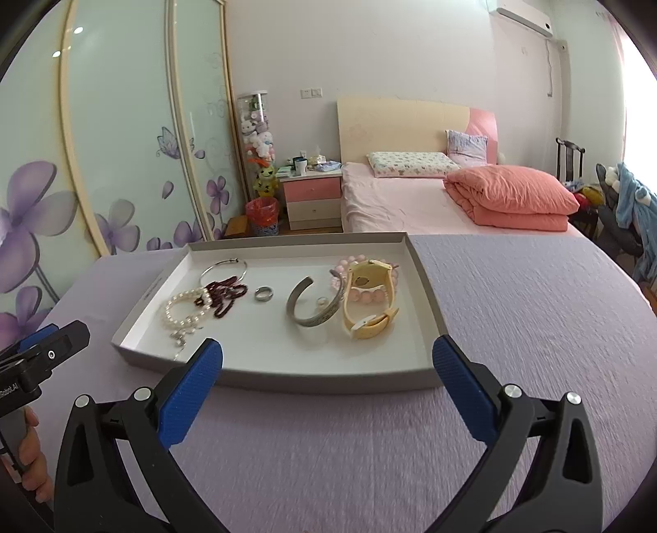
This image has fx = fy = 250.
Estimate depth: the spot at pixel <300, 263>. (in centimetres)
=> 33.7 centimetres
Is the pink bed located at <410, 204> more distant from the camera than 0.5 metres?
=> yes
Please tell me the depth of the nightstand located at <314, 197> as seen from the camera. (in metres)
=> 1.926 metres
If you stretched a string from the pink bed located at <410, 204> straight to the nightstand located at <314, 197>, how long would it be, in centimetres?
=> 87.8 centimetres
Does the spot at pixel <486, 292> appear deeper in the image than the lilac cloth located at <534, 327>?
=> yes
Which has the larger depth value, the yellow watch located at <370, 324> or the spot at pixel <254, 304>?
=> the spot at pixel <254, 304>
